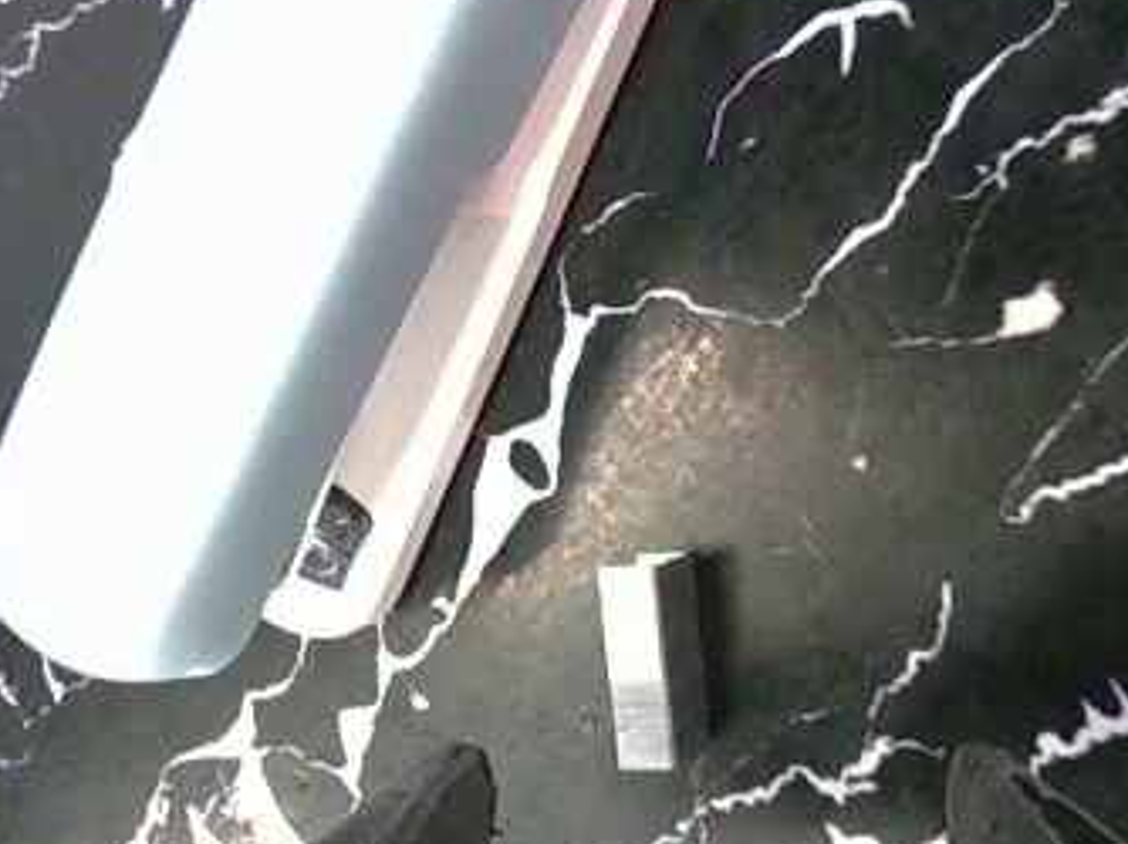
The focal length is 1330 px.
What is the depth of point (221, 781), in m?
0.198
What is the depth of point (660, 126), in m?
0.159
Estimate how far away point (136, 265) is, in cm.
13.1
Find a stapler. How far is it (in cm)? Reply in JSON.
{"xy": [356, 156], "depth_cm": 12.6}
